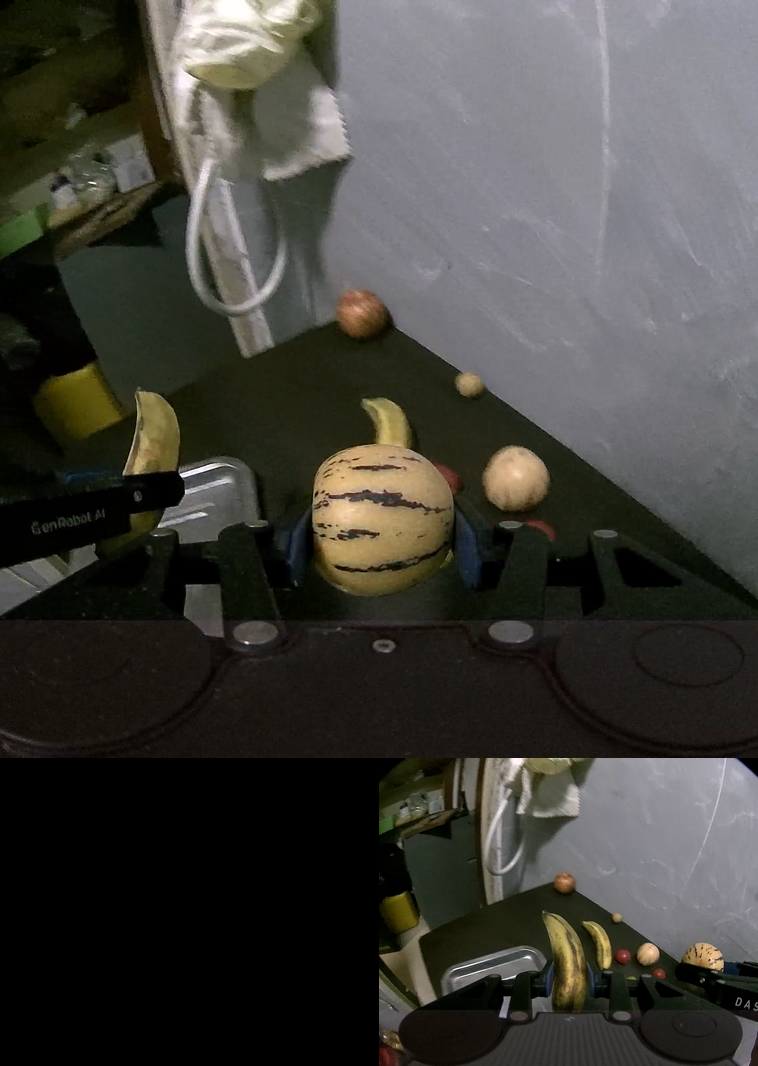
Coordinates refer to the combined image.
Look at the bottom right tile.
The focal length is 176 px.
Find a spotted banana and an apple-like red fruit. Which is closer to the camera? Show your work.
Spotted banana: pixel (566, 954), depth ~ 14.6 cm
Apple-like red fruit: pixel (565, 883), depth ~ 50.4 cm
Depths: 14.6 < 50.4
Answer: spotted banana
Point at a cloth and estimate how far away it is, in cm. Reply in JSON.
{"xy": [552, 798], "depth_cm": 40.5}
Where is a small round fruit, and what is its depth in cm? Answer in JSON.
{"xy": [616, 917], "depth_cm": 46.4}
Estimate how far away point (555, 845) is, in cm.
54.7
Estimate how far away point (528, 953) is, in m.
0.34
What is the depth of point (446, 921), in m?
0.98
